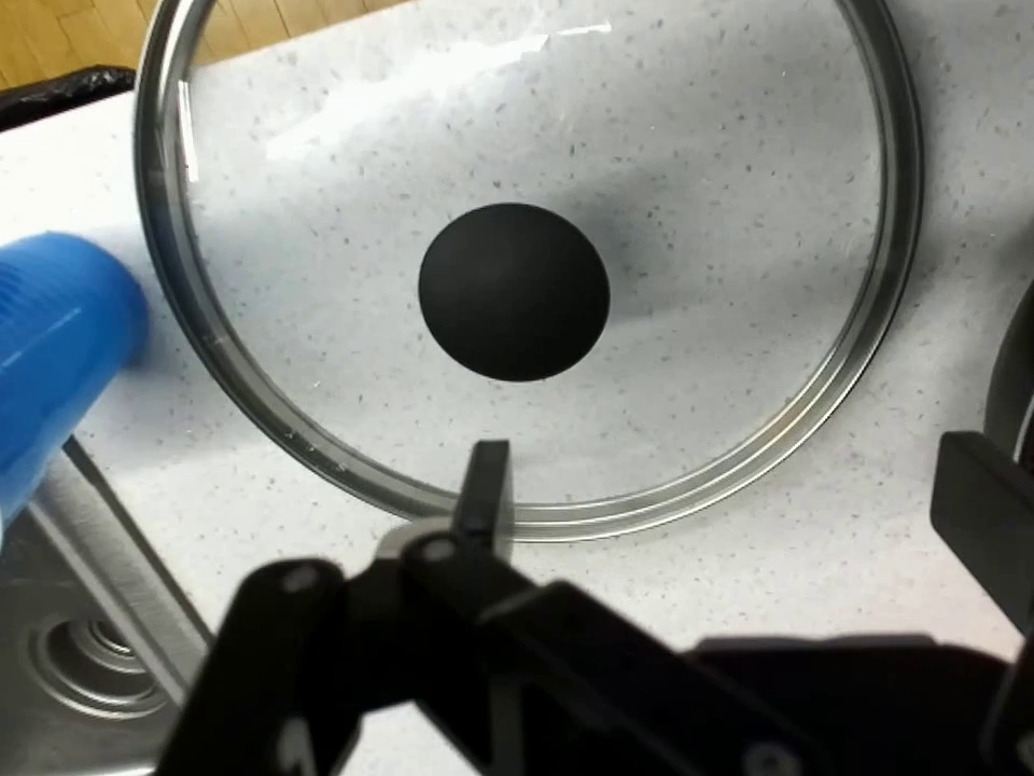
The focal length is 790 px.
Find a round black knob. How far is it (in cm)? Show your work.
Position in the image: (513, 276)
Endpoints: (419, 292), (609, 292)
Span in the image = 609 - 419 = 190 px
Real span ≈ 5.8 cm
Distance from the camera = focal length · real span / span in the image = 790 · 5.8 / 190 = 24.1 cm
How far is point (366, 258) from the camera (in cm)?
30.4
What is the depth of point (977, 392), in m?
0.326
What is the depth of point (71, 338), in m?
0.268
